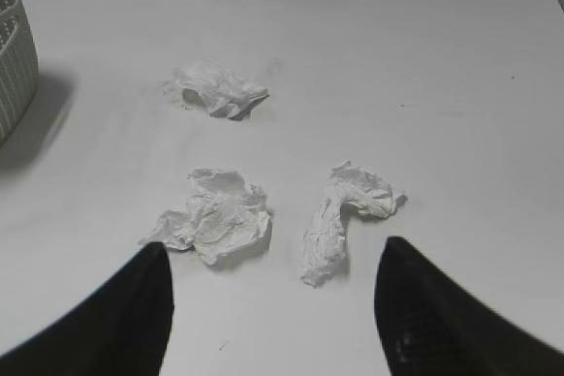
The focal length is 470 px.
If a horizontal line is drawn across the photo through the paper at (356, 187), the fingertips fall below it.
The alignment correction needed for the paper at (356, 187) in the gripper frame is 7.2 centimeters right and 10.2 centimeters down.
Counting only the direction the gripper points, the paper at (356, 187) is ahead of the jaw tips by 26.6 centimeters.
